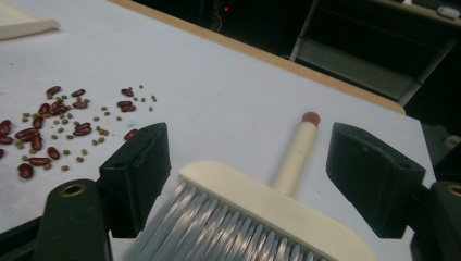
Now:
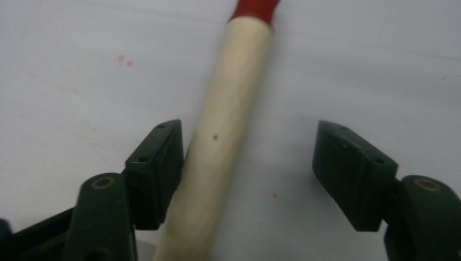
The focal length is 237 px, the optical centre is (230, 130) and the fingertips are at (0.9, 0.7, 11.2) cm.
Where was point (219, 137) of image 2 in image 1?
[301, 152]
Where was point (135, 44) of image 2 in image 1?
[259, 122]
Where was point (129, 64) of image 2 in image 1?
[256, 128]
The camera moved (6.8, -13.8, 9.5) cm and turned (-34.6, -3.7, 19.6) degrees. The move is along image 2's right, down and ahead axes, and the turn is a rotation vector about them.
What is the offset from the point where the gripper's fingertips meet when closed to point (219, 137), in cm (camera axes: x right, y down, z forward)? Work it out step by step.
Match in image 1: (301, 152)
Lens distortion: small
Without the rotation = (301, 152) rotated by (34.6, 3.7, -19.6) degrees = (308, -38)
Parallax in y = -38 - 137 = -175 px
Pixels from centre = -38 - 130 = -168 px
Depth = (focal length * move down - pixels from centre * move ahead) / parallax = (237 * (-13.8) - (-168) * 9.5) / (-175) = (-3270.6 - (-1596)) / (-175) = -1674.6 / (-175) = 9.6 cm
Right of the camera = (x - centre x) * depth / focal length = (219 - 230) * 9.6 / 237 = -0.4 cm
Down from the camera = (y - centre y) * depth / focal length = (137 - 130) * 9.6 / 237 = 0.3 cm
Offset = (right, down, depth) - fingertips = (-0.4, 0.3, 9.6) - (0.9, 0.7, 11.2) = (-1.3, -0.4, -1.6) cm
Is that point where the fingertips would close? yes
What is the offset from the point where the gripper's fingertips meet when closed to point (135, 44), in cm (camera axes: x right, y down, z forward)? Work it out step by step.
Match in image 1: (259, 122)
Lens distortion: small
Without the rotation = (259, 122) rotated by (34.6, 3.7, -19.6) degrees = (249, -60)
Parallax in x = 249 - 135 = 114 px
Pixels from centre = 249 - 230 = 19 px
Depth = (focal length * move right - pixels from centre * move ahead) / parallax = (237 * 6.8 - 19 * 9.5) / 114 = (1611.6 - 180.5) / 114 = 1431.1 / 114 = 12.6 cm
Right of the camera = (x - centre x) * depth / focal length = (135 - 230) * 12.6 / 237 = -5.1 cm
Down from the camera = (y - centre y) * depth / focal length = (44 - 130) * 12.6 / 237 = -4.6 cm
Offset = (right, down, depth) - fingertips = (-5.1, -4.6, 12.6) - (0.9, 0.7, 11.2) = (-6.0, -5.3, 1.4) cm
Is that point where the fingertips would close? no
